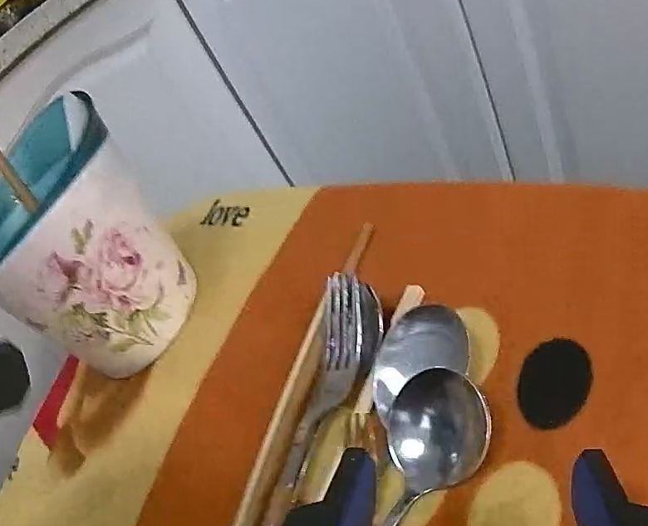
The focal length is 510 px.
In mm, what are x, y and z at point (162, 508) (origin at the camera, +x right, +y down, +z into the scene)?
(-83, 110, 215)

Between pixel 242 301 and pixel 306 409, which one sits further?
pixel 242 301

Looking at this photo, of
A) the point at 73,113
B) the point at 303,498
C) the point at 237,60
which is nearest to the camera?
the point at 303,498

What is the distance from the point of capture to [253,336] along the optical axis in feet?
0.859

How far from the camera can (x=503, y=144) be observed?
66.2cm

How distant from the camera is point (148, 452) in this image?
246mm

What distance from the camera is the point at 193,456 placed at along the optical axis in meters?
0.227

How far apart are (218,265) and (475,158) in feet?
1.636

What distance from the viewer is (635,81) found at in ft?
1.549

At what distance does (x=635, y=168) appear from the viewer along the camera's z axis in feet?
1.831

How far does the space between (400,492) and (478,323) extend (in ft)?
0.246

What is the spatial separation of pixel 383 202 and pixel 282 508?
0.567 feet

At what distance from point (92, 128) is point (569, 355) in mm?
255

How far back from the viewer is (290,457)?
0.194m

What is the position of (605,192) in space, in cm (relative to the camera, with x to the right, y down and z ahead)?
(12.8, -3.6, 21.1)

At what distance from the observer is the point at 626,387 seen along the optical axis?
0.482 feet

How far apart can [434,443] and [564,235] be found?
113 millimetres

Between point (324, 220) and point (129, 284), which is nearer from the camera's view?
point (129, 284)

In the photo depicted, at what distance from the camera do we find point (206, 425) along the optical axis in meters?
0.237

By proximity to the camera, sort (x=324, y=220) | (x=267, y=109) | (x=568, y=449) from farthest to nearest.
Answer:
(x=267, y=109), (x=324, y=220), (x=568, y=449)

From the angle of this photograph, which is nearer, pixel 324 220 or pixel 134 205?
pixel 134 205

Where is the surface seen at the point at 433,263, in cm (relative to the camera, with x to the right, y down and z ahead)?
(5.0, 0.0, 23.4)

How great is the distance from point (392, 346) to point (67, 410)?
25.1 centimetres
